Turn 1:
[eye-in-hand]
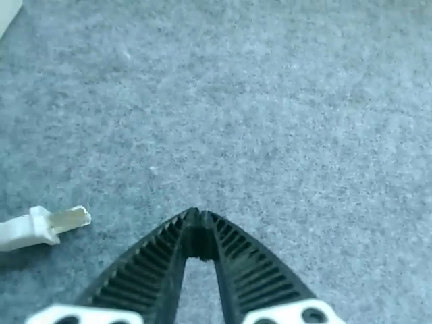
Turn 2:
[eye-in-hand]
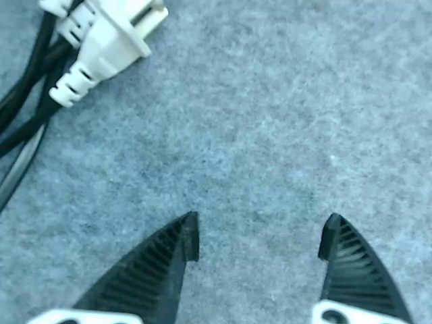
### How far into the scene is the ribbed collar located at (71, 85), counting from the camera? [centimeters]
The depth is 11 centimetres.

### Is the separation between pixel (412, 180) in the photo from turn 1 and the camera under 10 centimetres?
no

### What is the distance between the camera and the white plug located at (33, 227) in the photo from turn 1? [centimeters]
That's 12 centimetres.

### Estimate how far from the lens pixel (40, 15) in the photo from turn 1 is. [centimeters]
Pixel (40, 15) in the photo from turn 1 sits about 17 centimetres away.

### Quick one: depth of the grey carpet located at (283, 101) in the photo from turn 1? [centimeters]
It's about 18 centimetres away.

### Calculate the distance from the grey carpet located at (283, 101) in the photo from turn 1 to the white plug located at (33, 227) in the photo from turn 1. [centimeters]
14 centimetres or so.

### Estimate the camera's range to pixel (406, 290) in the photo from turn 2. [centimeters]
Somewhere near 13 centimetres.

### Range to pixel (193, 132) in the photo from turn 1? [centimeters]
That's 17 centimetres.

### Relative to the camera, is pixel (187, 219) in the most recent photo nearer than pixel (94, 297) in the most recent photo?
no

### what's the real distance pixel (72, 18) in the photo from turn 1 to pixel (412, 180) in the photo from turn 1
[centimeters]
I'd say 22 centimetres.

